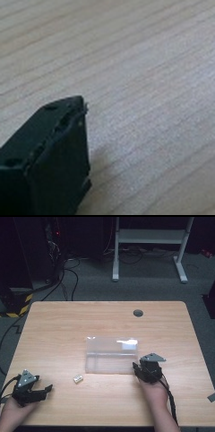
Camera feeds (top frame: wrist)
Prompt: the spot at pixel (x=169, y=45) vs the spot at pixel (x=110, y=208), which is further away
Response: the spot at pixel (x=169, y=45)

Prompt: How far is the spot at pixel (x=60, y=123) from me, looking through this camera? (in inches)
Response: 3.2 inches

Prompt: Tell me the distance between the camera and the spot at pixel (x=147, y=135). (in inches)
Response: 4.5 inches

